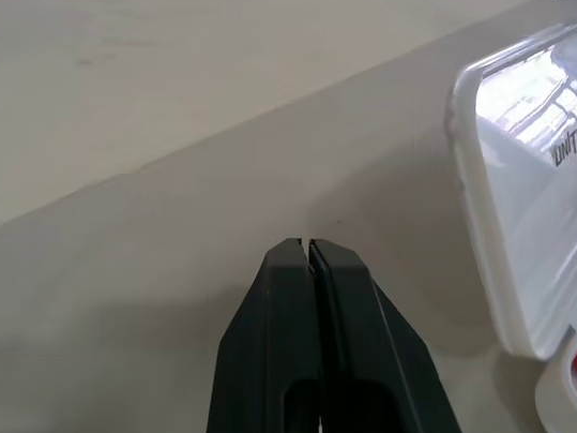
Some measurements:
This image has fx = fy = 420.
depth from camera for the surface at (513, 213) roughly 12.3 centimetres
depth from camera for the surface at (547, 352) roughly 12.8 centimetres
depth from camera for the surface at (99, 10) roughly 41.3 centimetres
depth from camera for the surface at (228, 340) roughly 6.6 centimetres
depth from camera for the surface at (58, 181) roughly 21.3 centimetres
depth from camera for the surface at (561, 292) roughly 14.0 centimetres
